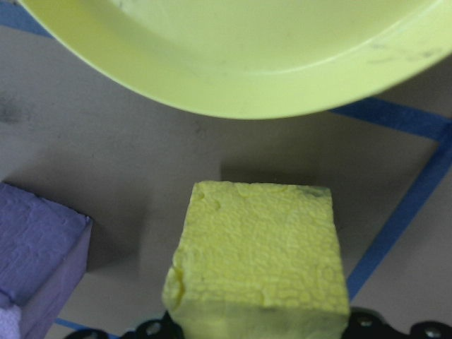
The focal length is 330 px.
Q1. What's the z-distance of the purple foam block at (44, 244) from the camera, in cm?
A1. Estimated at 16.9 centimeters.

